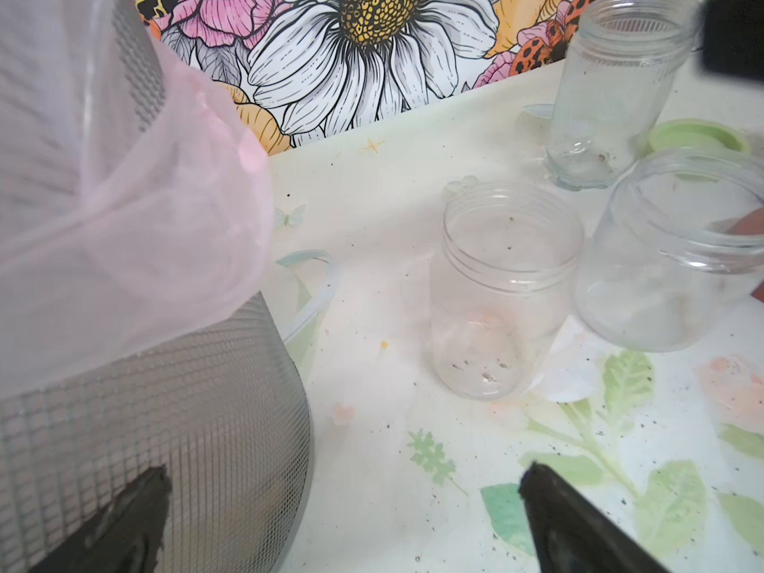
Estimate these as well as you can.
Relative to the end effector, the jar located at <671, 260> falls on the right.
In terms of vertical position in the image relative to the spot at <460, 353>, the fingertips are further down.
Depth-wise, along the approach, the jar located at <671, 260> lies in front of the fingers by 11.9 centimetres.
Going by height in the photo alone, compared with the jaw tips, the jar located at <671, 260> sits higher.
